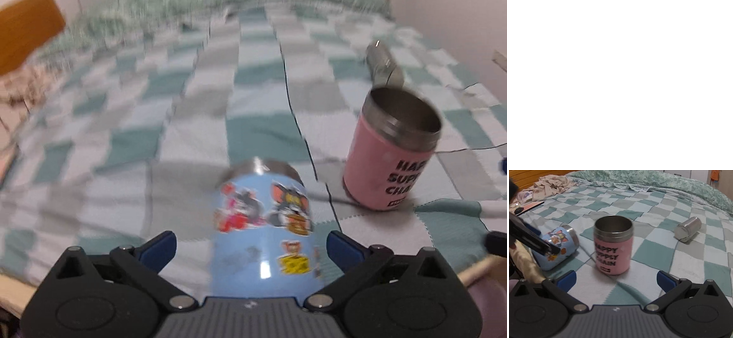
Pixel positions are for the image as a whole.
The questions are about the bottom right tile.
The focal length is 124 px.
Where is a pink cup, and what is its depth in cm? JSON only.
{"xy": [613, 245], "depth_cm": 22.0}
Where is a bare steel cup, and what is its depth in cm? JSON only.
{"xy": [687, 229], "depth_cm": 36.2}
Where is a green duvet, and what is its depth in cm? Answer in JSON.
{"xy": [649, 177], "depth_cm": 96.2}
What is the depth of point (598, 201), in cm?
69.1
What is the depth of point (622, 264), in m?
0.26
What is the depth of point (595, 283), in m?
0.25
